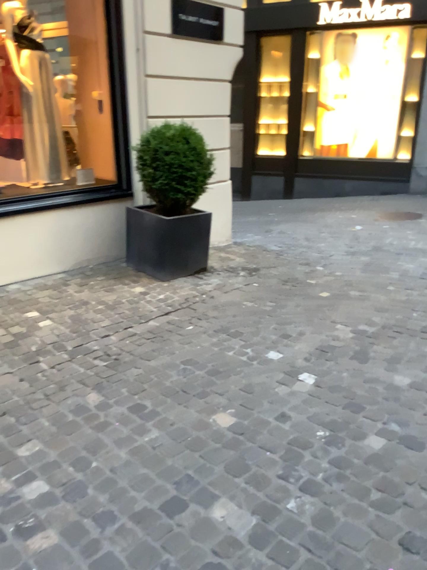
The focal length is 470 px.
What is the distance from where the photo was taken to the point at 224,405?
2342mm

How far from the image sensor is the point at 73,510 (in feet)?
5.53

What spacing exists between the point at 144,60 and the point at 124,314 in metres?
2.54

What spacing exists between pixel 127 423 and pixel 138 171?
2.65 metres

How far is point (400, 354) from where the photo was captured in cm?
284

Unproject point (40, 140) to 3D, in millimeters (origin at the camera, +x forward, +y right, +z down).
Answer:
(4387, -1612, -1293)

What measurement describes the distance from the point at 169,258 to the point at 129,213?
56 cm

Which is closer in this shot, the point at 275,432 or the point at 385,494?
the point at 385,494

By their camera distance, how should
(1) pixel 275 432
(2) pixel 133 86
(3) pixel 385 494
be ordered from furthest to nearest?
(2) pixel 133 86
(1) pixel 275 432
(3) pixel 385 494

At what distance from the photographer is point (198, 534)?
1.57 meters

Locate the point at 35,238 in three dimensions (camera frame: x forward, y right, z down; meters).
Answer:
(4.16, -1.57, -0.36)

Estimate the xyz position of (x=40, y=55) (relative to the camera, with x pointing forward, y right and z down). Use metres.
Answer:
(4.26, -1.57, -2.02)

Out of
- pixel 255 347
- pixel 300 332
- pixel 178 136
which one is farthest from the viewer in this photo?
pixel 178 136

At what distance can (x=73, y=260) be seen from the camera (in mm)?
4492

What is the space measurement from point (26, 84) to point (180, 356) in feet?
9.77

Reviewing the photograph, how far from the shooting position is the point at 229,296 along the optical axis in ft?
13.3

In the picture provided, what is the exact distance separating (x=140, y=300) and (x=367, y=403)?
2.15 m

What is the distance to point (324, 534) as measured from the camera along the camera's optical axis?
1.55 metres

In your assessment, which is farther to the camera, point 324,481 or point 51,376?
point 51,376

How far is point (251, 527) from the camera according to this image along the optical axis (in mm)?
1588

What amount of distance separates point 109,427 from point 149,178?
258cm

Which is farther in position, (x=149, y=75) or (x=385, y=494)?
(x=149, y=75)

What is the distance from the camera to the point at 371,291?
13.4 feet
